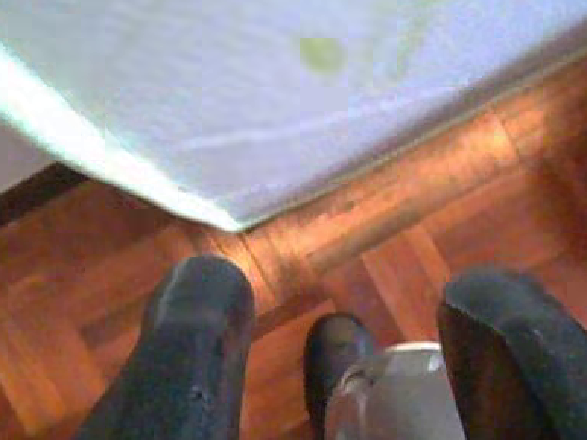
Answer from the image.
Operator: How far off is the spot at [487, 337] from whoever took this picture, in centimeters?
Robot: 8
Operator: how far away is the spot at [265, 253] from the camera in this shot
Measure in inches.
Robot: 26
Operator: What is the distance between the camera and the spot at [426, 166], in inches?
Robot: 26
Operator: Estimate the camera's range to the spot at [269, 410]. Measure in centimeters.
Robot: 66
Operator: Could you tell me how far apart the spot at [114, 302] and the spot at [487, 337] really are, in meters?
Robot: 0.63
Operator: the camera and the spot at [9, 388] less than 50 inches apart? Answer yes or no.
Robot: yes
